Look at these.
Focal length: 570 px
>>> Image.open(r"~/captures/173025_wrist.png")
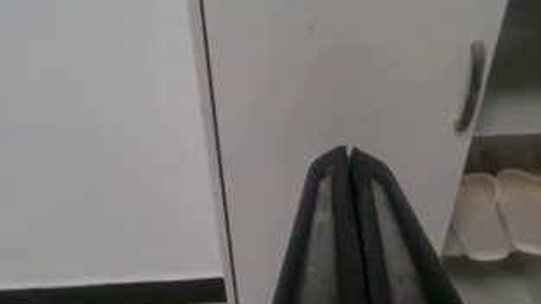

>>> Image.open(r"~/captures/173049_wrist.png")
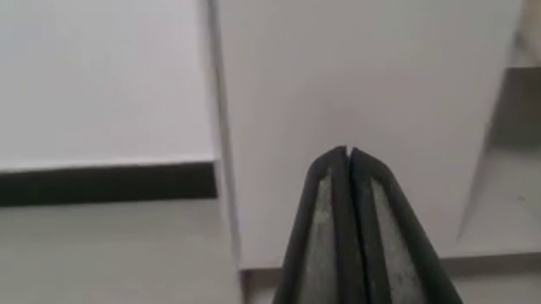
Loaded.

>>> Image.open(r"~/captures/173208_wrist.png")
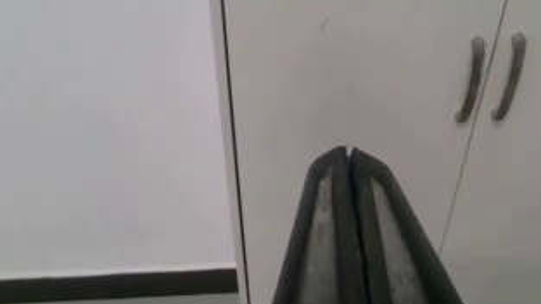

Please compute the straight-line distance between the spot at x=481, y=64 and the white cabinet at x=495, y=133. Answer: approx 9.1 centimetres
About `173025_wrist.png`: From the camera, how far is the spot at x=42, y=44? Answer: Estimated at 72.0 centimetres.
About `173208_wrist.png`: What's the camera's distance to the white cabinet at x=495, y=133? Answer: About 54.0 centimetres.
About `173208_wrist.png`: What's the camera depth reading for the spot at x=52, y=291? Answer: It's about 105.3 centimetres away.
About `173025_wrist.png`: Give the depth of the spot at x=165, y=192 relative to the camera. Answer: Roughly 88.3 centimetres from the viewpoint.
